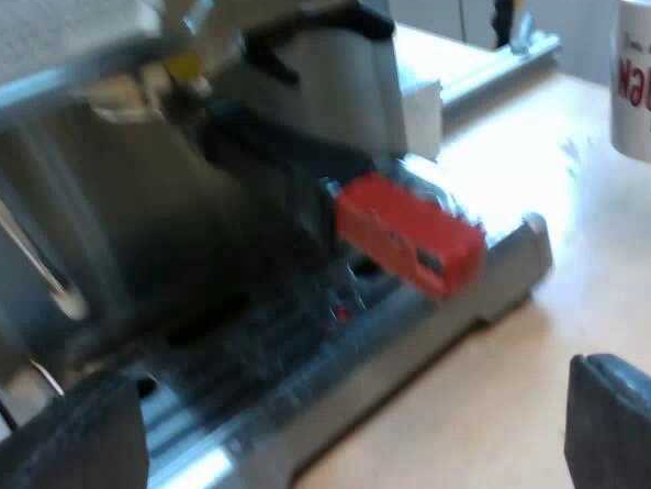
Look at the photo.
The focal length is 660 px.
<question>How far from the point at x=440, y=2 is the espresso machine near x=197, y=171? (in m) Round it. Digits only.</question>
<answer>1.03</answer>
<question>How much further from the camera does the point at x=440, y=2 appear to be than the drip tray near x=339, y=347? (in m) Round it. Digits only.</question>
<answer>0.93</answer>
<question>What is the distance between the drip tray near x=339, y=347 and the point at x=400, y=213, measured point to point? (in m) Round it. Digits only.</question>
<answer>0.16</answer>
